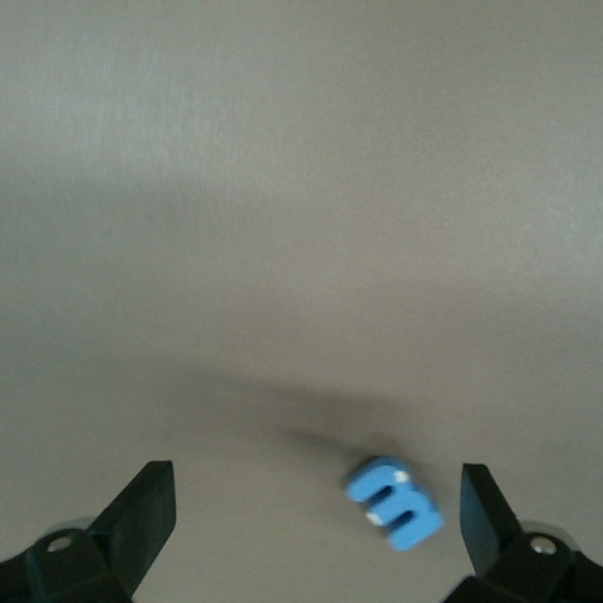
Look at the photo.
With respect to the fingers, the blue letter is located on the right.
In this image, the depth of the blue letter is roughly 19.5 cm.
